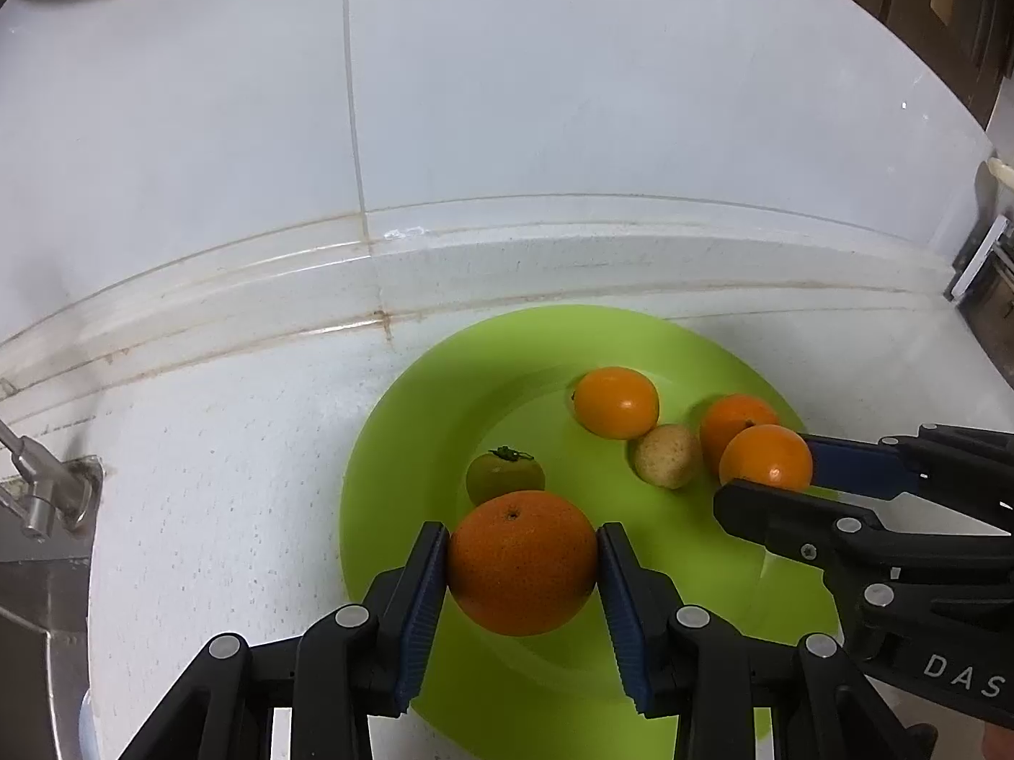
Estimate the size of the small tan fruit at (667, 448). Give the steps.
Actual size: about 2.6 cm
Endpoints: (667, 424), (667, 488)
Size in the image = 488 - 424 = 64 px
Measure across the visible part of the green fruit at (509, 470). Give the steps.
Actual size: about 2.7 cm
Endpoints: (466, 481), (538, 464)
Size in the image = sqrt((538 - 466)^2 + (481 - 464)^2) = 74 px
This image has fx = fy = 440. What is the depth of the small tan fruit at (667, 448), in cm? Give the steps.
Distance = focal length * actual size / size in the image = 440 * 2.6 / 64 = 17.9 cm
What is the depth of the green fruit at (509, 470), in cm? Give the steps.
Distance = focal length * actual size / size in the image = 440 * 2.7 / 74 = 16.1 cm
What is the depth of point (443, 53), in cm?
14.2
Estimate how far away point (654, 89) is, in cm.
17.6
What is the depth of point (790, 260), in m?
0.285
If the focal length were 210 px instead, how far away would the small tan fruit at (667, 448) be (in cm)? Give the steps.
Distance = focal length * actual size / size in the image = 210 * 2.6 / 64 = 8.5 cm
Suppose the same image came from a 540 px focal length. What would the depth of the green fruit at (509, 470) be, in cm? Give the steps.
Distance = focal length * actual size / size in the image = 540 * 2.7 / 74 = 19.7 cm
